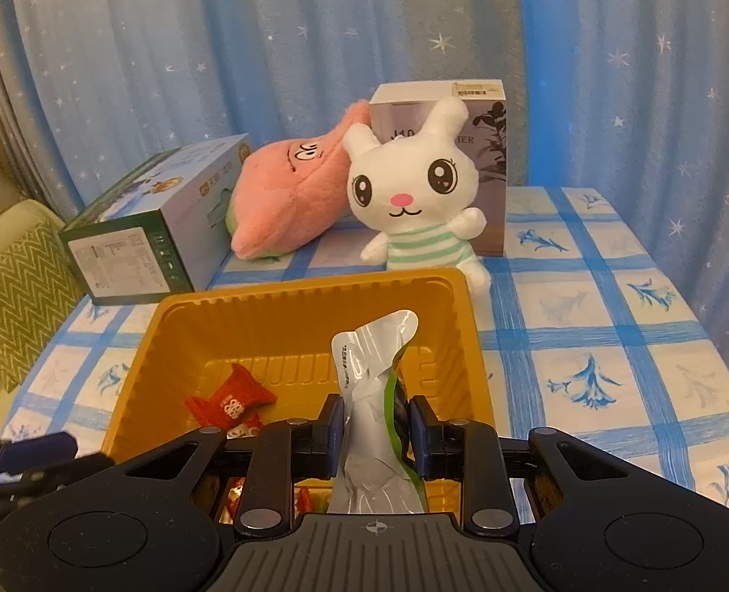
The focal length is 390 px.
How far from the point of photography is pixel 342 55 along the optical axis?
1.860ft

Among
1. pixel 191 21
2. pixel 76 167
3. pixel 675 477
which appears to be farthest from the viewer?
pixel 76 167

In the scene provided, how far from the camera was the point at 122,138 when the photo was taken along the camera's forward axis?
0.825 metres

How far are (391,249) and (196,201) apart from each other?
25.2cm

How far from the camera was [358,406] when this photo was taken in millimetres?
128

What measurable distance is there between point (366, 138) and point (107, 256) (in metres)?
0.345

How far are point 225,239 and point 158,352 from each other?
238mm

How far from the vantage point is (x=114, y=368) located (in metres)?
0.376

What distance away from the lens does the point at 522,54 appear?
44.3 centimetres

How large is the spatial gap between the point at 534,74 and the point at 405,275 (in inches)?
16.12

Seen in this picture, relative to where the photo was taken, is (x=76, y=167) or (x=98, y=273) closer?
(x=98, y=273)

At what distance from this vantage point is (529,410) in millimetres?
275

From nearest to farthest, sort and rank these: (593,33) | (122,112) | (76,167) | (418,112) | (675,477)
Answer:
(675,477) < (418,112) < (593,33) < (122,112) < (76,167)

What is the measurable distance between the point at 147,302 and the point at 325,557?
19.47 inches

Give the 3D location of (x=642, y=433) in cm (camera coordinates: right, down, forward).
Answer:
(21.3, 10.4, 23.4)

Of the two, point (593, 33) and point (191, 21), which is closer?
point (593, 33)

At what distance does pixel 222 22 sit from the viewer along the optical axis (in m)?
0.573

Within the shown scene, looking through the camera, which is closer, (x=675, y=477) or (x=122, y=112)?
(x=675, y=477)

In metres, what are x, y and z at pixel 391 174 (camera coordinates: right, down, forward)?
(0.022, -0.103, 0.323)

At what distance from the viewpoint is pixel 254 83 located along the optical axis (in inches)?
25.04

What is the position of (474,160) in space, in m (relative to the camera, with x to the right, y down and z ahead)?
(0.107, -0.134, 0.362)

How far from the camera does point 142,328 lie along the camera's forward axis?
423 millimetres

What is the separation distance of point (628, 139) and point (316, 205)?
0.467 metres
